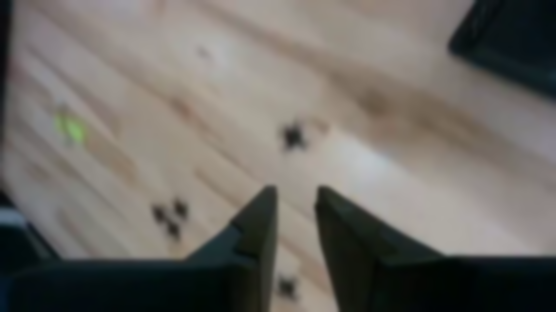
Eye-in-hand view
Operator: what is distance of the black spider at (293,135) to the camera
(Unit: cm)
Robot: 26.1
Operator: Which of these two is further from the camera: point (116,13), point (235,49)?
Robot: point (116,13)
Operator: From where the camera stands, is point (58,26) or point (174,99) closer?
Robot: point (174,99)
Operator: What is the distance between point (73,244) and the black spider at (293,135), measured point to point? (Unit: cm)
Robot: 44.7
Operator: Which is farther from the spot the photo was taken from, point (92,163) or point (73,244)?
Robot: point (73,244)
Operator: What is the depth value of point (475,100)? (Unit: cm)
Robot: 19.6
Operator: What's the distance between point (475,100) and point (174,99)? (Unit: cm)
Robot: 28.1
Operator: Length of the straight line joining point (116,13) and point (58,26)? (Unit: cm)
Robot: 12.4
